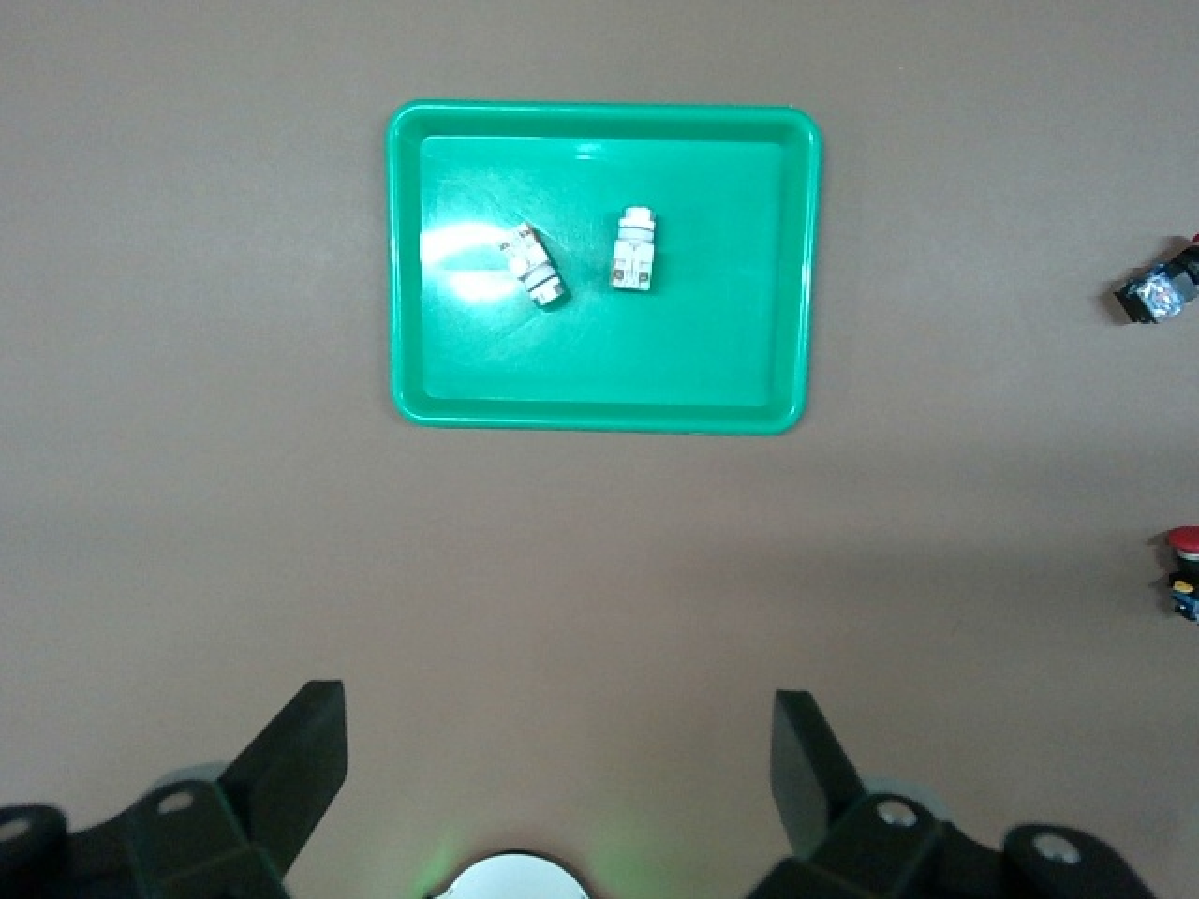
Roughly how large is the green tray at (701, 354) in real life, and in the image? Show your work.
Real size ≈ 33.5 cm
Opposite edges: (391, 263), (811, 271)
Size in the image = √((811 − 391)² + (271 − 263)²) = 420 px
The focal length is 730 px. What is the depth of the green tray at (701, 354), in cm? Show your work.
Depth = focal length × real size ÷ size in the image = 730 × 33.5 ÷ 420 = 58.2 cm
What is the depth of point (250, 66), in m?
0.573
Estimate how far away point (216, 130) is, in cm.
58.1
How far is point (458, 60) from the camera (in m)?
0.571
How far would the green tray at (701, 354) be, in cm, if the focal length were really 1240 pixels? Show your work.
Depth = focal length × real size ÷ size in the image = 1240 × 33.5 ÷ 420 = 98.9 cm
